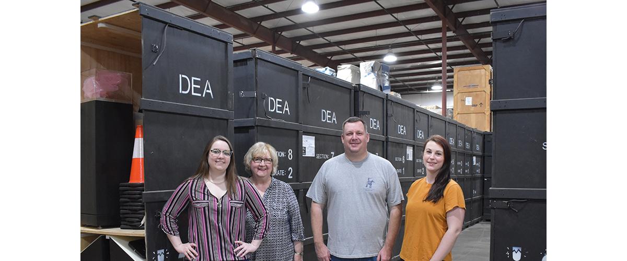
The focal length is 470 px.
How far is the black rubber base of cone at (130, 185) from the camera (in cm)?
353.9
